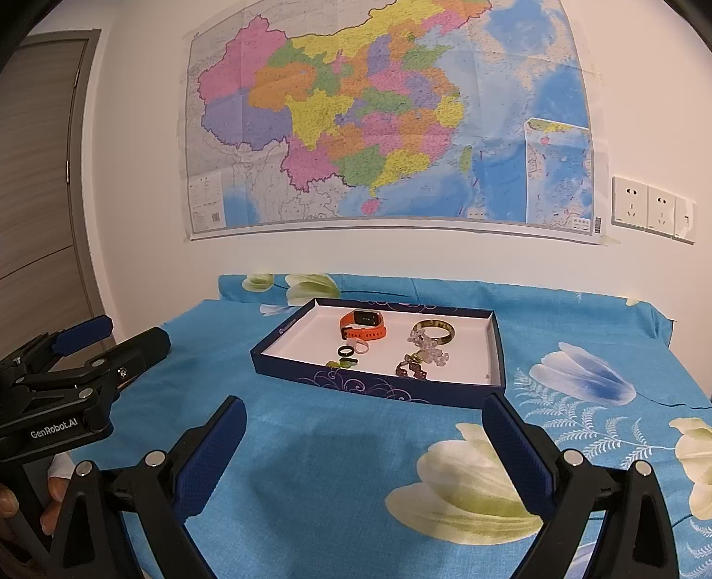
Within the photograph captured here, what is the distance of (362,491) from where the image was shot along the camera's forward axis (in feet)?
0.607

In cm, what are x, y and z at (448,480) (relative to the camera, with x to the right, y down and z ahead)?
(7.3, 14.8, 18.4)

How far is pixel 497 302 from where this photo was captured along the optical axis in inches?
18.15

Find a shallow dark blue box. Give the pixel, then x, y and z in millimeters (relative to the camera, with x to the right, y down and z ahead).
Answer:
(374, 382), at (19, 95, 287)

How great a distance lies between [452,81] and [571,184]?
0.266 metres

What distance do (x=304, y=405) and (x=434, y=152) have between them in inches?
16.95

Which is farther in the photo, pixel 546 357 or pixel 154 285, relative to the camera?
pixel 154 285

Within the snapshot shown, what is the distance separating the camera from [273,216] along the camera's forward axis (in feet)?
1.929

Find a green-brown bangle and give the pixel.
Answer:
(436, 324)

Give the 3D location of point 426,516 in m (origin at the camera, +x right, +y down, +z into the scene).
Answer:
(0.050, 0.160, 0.157)

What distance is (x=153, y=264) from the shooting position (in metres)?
0.797

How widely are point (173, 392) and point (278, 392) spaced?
0.149 m

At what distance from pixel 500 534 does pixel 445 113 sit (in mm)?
548

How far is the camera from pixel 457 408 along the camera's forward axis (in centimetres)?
26.5

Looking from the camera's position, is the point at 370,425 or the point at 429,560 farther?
the point at 370,425

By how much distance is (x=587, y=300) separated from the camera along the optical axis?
40.3cm

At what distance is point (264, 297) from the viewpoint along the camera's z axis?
61.8cm

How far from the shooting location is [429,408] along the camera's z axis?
0.269 metres

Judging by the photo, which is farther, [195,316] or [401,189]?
[195,316]

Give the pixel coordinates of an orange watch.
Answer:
[363, 325]
